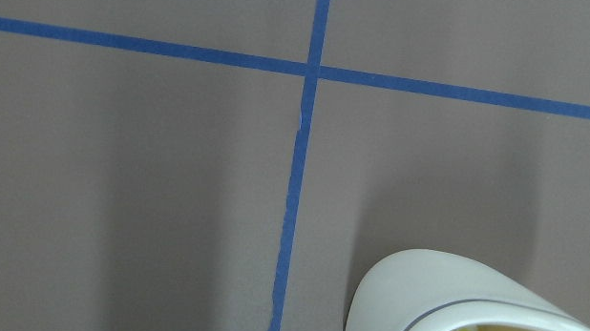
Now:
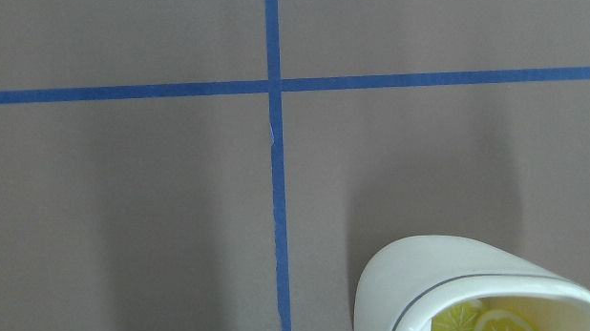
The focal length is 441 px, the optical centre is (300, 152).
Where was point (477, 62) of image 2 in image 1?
[522, 86]
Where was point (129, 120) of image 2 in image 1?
[159, 77]
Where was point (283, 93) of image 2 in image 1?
[319, 80]
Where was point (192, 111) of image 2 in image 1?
[224, 80]
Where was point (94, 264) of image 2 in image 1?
[97, 216]
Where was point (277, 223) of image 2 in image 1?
[288, 210]
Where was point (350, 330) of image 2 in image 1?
[340, 330]
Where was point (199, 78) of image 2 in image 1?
[237, 48]
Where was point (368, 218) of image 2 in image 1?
[380, 223]
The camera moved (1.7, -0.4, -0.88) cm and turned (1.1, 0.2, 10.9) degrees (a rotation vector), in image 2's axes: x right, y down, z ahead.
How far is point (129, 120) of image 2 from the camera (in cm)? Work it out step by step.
In image 1: (159, 77)
Lens distortion: small
With the camera's turn undone = (159, 77) rotated by (-1.1, -0.2, -10.9) degrees = (147, 114)
Parallax in x = 147 - 129 = 18 px
Pixels from centre = 147 - 300 = -153 px
Depth = (focal length × move right - pixels from centre × move ahead) / parallax = (441 × 1.7 - (-153) × (-0.88)) / 18 = (749.7 - 134.64) / 18 = 615.06 / 18 = 34.2 cm
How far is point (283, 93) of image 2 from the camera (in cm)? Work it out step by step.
In image 1: (319, 80)
Lens distortion: small
With the camera's turn undone = (319, 80) rotated by (-1.1, -0.2, -10.9) degrees = (304, 86)
Parallax in x = 304 - 283 = 21 px
Pixels from centre = 304 - 300 = 4 px
Depth = (focal length × move right - pixels from centre × move ahead) / parallax = (441 × 1.7 - 4 × (-0.88)) / 21 = (749.7 - (-3.52)) / 21 = 753.22 / 21 = 35.9 cm
